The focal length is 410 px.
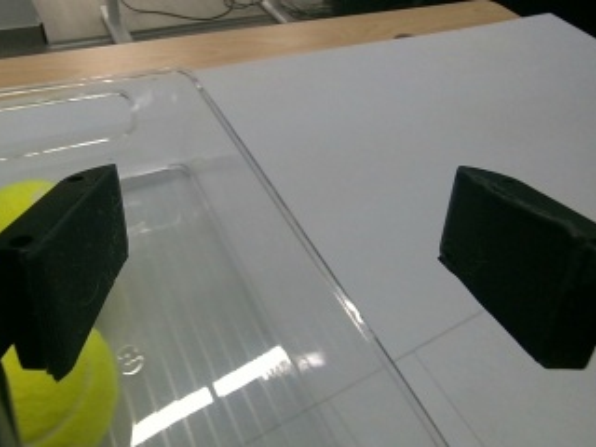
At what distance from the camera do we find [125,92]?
0.224 m

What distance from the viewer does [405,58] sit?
0.458 metres

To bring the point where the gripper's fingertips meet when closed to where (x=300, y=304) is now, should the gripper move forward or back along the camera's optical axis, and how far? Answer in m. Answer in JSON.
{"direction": "forward", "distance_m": 0.111}

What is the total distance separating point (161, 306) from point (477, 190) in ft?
0.567

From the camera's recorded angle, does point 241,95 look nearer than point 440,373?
No

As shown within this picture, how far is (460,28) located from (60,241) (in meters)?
0.653

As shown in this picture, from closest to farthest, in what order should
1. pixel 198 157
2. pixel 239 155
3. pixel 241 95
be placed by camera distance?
pixel 239 155 → pixel 198 157 → pixel 241 95

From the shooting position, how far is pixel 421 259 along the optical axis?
0.277 meters

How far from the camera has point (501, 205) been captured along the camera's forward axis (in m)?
0.086

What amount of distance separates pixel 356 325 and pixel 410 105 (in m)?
0.301

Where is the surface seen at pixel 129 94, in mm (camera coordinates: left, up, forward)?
(98, 76, 227)

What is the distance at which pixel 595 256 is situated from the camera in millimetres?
71

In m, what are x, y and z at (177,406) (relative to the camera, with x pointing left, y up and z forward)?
(0.056, -0.086, 0.183)

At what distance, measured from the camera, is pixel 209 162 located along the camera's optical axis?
0.264 meters

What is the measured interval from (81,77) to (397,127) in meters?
0.300

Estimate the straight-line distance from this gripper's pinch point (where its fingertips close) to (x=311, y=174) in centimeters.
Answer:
20.3

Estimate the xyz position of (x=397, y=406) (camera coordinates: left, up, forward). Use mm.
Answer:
(-36, -67, 150)

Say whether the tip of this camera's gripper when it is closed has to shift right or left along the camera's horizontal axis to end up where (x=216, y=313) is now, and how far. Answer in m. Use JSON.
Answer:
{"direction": "left", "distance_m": 0.039}

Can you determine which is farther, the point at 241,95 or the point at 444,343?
the point at 241,95

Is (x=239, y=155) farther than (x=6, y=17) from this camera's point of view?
No

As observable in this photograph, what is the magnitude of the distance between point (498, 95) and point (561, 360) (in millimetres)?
429

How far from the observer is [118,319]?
0.202 meters

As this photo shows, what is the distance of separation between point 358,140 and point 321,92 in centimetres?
7.1

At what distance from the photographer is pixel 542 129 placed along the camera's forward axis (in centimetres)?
41.8

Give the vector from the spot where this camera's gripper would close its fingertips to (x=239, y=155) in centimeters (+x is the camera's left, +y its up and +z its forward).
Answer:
(2.3, 2.9, 9.1)

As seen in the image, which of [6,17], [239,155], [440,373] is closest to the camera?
[239,155]

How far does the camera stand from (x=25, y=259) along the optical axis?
0.197ft
